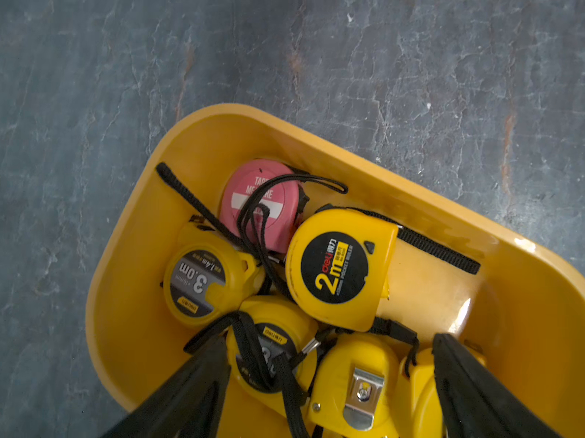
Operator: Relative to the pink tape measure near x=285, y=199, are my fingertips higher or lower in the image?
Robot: Lower
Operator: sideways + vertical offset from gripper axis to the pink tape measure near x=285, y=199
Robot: Left 2.7 cm, up 2.2 cm
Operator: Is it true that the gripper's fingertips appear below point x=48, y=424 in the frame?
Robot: No
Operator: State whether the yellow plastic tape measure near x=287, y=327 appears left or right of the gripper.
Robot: Left
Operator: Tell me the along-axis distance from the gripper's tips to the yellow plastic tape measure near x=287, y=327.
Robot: 3.9 cm
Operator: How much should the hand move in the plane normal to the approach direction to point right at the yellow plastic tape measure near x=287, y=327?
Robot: Left 2.3 cm, down 3.6 cm
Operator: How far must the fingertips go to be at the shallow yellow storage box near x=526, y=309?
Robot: 11.4 cm
